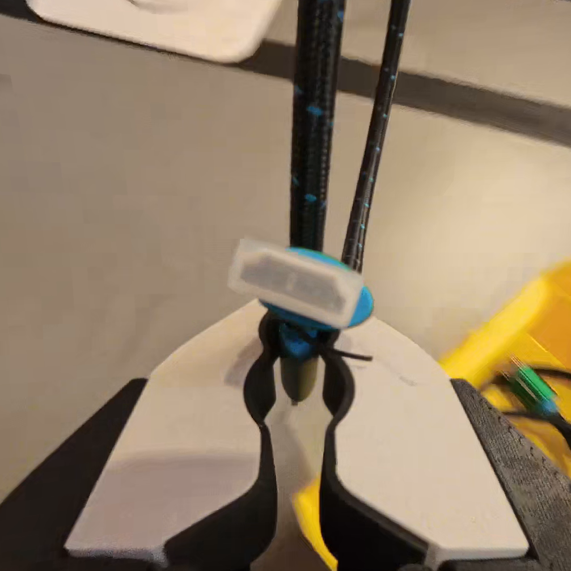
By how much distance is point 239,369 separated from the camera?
0.097 metres

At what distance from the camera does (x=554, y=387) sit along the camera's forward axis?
290mm

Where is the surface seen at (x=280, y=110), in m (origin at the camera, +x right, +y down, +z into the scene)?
(-0.001, -0.147, 0.414)

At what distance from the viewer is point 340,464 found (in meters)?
0.073

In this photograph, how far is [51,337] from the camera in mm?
323

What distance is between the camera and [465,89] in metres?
0.419

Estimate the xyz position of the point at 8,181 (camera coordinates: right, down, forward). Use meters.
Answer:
(-0.219, -0.079, 0.387)

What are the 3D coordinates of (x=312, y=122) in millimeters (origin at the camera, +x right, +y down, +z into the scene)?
(5, -27, 82)

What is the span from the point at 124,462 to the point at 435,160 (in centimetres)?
36.8

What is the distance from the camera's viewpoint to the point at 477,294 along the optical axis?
0.326 metres

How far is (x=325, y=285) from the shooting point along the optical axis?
7.5cm

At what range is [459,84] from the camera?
423 mm

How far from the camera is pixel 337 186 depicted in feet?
1.226
